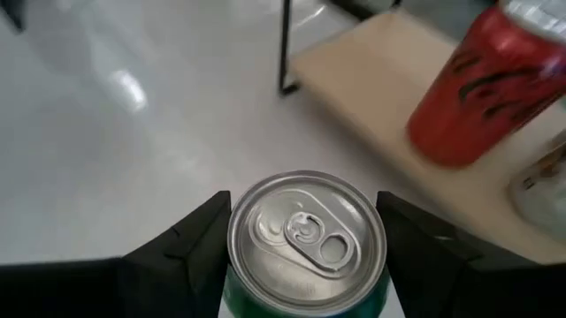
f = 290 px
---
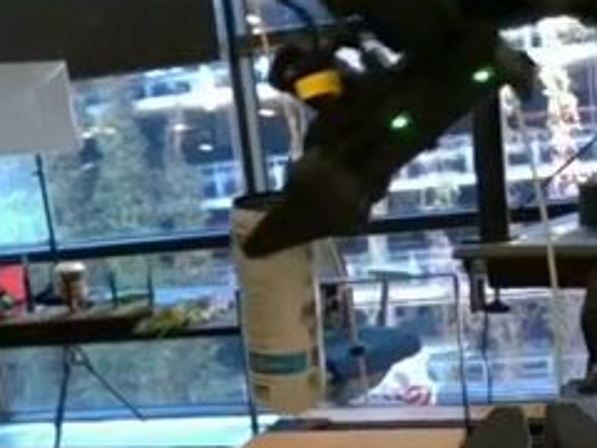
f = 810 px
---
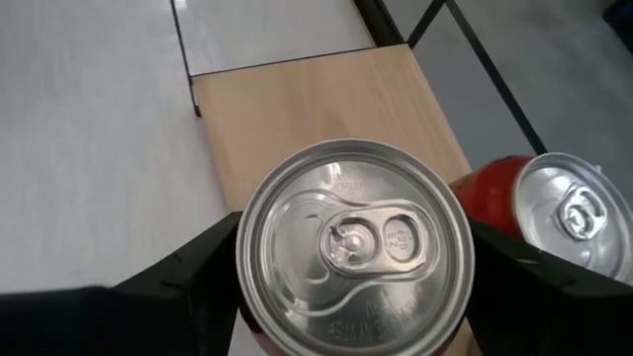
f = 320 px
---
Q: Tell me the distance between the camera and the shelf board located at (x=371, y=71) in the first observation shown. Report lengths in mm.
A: 319 mm.
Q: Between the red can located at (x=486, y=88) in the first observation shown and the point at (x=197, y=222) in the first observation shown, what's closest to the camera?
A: The point at (x=197, y=222) in the first observation shown.
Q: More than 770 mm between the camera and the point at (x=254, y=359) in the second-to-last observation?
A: No.
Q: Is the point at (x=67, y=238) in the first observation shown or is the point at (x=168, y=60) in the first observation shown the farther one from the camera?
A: The point at (x=168, y=60) in the first observation shown.
